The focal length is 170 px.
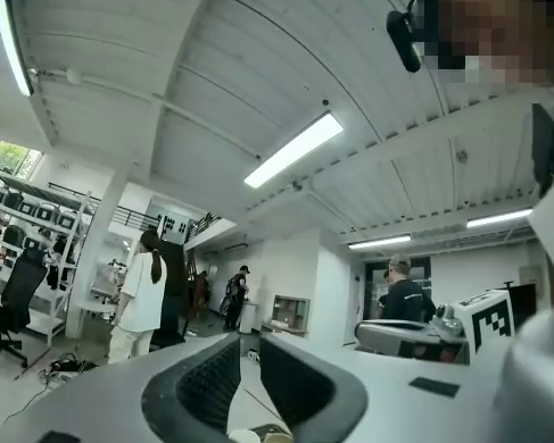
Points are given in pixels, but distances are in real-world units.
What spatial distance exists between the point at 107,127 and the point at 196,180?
1.610m

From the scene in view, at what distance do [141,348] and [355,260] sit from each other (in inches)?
186.70

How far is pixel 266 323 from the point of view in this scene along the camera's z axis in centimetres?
303.0

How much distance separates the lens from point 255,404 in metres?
1.188

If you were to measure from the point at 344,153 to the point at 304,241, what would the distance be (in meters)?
2.155

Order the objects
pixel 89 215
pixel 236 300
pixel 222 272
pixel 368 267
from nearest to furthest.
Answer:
pixel 89 215, pixel 236 300, pixel 368 267, pixel 222 272

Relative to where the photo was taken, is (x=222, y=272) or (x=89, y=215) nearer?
(x=89, y=215)

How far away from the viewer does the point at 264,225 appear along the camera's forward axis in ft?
12.453

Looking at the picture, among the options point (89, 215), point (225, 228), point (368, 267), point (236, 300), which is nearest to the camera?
point (89, 215)

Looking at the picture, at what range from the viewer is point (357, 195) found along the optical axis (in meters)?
2.677

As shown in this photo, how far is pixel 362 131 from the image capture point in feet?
5.559

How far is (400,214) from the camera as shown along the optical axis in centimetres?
288.9

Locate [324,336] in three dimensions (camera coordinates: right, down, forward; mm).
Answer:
(1025, 2232, 2930)

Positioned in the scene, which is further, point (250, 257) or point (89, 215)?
point (250, 257)

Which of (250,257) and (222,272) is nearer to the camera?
(250,257)

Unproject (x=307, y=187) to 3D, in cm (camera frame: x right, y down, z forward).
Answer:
(42.2, -46.1, 238.5)

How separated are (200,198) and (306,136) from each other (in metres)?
2.319

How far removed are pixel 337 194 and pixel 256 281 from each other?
2894 mm

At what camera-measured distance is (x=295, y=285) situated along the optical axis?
11.178 ft

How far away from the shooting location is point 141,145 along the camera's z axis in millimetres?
1995

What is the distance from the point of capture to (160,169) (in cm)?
250.1

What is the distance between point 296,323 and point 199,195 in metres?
3.026

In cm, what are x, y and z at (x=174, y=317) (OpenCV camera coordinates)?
(-143.3, 135.2, 191.1)
